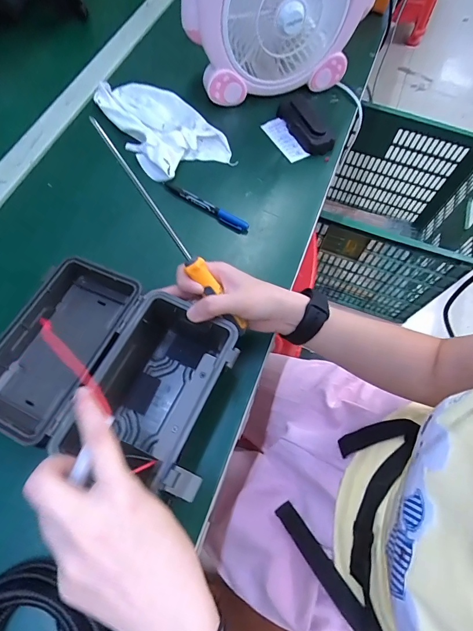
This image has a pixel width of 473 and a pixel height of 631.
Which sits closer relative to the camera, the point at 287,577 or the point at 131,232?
the point at 287,577

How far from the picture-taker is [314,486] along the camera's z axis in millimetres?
471

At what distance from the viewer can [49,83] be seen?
0.787 meters

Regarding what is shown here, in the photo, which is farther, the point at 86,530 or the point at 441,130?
the point at 441,130

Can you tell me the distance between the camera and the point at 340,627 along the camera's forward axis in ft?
1.375

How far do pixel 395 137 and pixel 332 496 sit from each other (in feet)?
3.191

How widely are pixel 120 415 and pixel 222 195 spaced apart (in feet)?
1.024

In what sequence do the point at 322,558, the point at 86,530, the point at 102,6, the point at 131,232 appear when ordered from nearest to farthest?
the point at 86,530
the point at 322,558
the point at 131,232
the point at 102,6

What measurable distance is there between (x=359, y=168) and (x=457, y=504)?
1.111 metres

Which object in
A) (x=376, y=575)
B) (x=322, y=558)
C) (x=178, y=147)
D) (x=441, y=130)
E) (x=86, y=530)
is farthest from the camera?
(x=441, y=130)

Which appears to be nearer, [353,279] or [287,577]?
[287,577]

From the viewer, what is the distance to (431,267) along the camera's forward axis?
3.024 feet

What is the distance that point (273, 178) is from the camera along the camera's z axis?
52.9 cm

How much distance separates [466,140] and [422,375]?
869 mm

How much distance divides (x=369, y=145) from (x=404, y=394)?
0.874 m

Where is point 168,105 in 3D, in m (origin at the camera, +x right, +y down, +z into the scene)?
(-0.106, -0.325, 0.564)

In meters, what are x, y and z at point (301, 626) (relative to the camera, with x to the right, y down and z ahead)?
(0.077, 0.368, 0.430)

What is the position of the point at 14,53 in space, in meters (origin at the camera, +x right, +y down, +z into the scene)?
(-0.449, -0.530, 0.736)

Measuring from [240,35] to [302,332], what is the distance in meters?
0.475

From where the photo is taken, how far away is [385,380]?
42.8 cm

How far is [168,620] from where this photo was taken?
0.215 m

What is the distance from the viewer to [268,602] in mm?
459

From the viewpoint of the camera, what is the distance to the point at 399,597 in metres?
0.257
